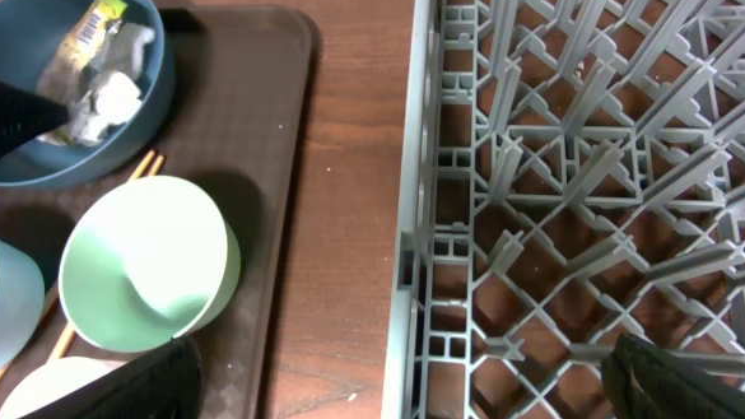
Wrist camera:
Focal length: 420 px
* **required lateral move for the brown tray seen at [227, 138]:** Left
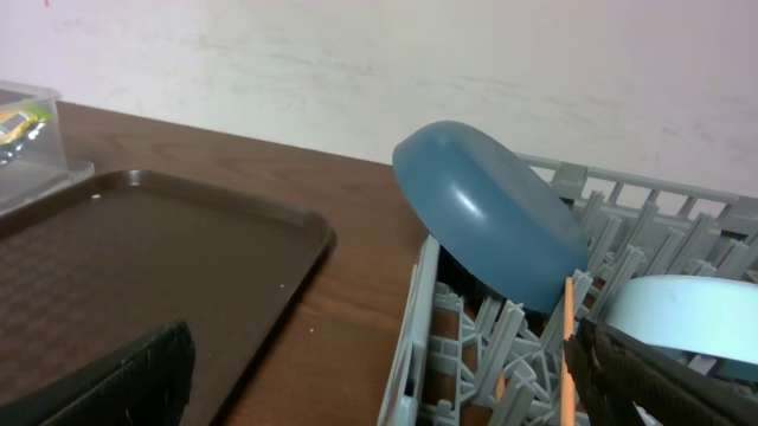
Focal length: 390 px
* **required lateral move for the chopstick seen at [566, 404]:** Right
